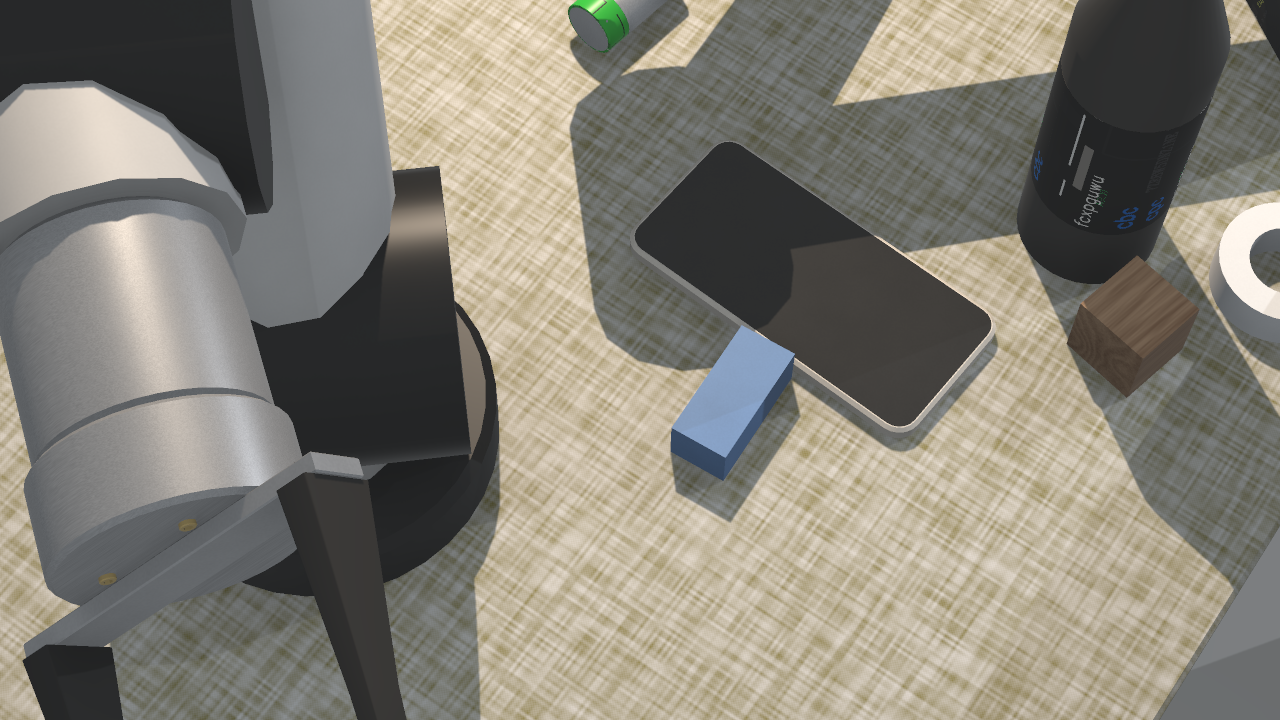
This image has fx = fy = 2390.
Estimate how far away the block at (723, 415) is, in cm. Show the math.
True size ~ 5.9 cm
Edges: (692, 462), (772, 342)
Apparent size = sqrt((772 - 692)**2 + (462 - 342)**2) = 144 px
Distance from the camera = focal length * true size / apparent size = 2390 * 5.9 / 144 = 97.9 cm
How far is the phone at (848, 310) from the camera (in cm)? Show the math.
True size ~ 14.8 cm
Edges: (673, 186), (954, 385)
Apparent size = sqrt((954 - 673)**2 + (385 - 186)**2) = 344 px
Distance from the camera = focal length * true size / apparent size = 2390 * 14.8 / 344 = 102.8 cm
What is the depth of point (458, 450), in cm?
88.4
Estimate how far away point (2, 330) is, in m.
0.673
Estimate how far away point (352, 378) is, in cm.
84.3
